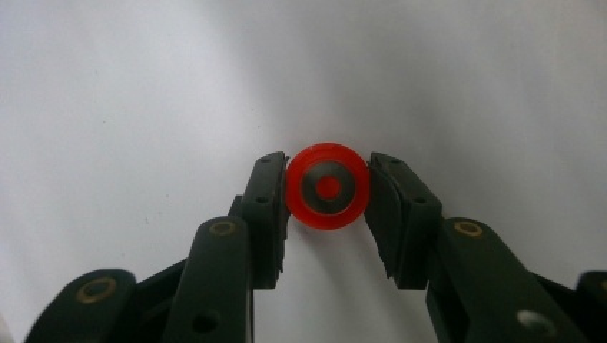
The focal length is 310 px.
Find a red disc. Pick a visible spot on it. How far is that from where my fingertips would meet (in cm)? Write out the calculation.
Where the fingertips would meet: pixel (327, 189), depth ~ 11.2 cm
Red disc: pixel (322, 153), depth ~ 8.8 cm
Ahead = object depth - fingertip depth = 8.8 - 11.2 = -2.4 cm
Right of the fingertips ~ -0.3 cm
Down from the fingertips ~ -1.2 cm
Total distance = sqrt(ahead**2 + right**2 + down**2) = sqrt((-2.4)**2 + (-0.3)**2 + (-1.2)**2) = 2.7 cm
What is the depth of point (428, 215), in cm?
7.1
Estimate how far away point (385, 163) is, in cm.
9.0
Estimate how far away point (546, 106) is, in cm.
12.3
